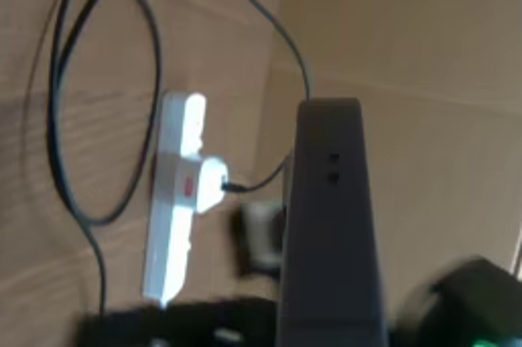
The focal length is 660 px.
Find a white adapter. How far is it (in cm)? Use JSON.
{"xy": [189, 179], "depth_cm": 61.4}
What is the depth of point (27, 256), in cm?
43.6
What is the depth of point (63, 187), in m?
0.456
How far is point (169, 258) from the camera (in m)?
0.654
